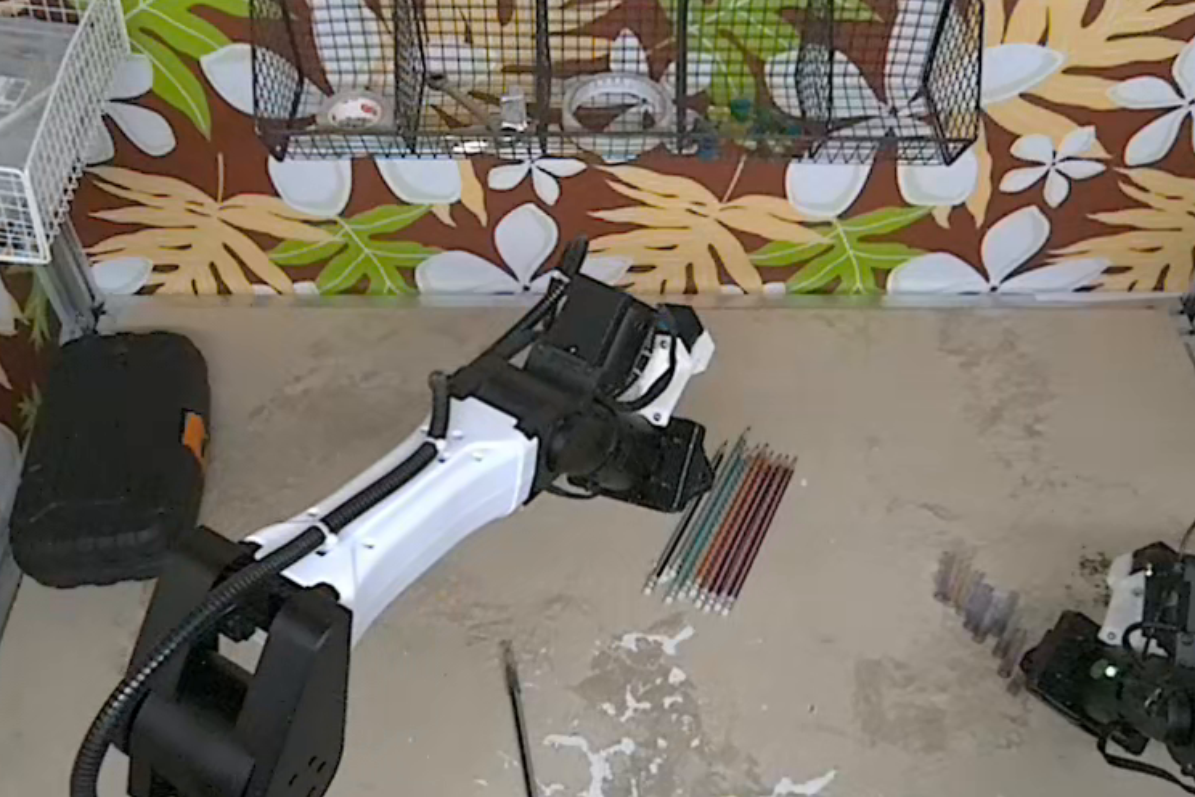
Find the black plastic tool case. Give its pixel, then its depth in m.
(113, 468), 1.019 m
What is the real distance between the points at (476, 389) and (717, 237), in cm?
58.3
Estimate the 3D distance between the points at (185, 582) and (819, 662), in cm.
59.6
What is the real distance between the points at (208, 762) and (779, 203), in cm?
82.9
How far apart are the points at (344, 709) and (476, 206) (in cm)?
72.9
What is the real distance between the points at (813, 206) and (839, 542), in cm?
35.1
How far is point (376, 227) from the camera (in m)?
1.204
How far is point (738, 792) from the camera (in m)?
0.905
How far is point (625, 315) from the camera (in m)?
0.751
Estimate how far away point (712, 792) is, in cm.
90.7
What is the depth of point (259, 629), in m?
0.562
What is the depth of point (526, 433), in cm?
66.0
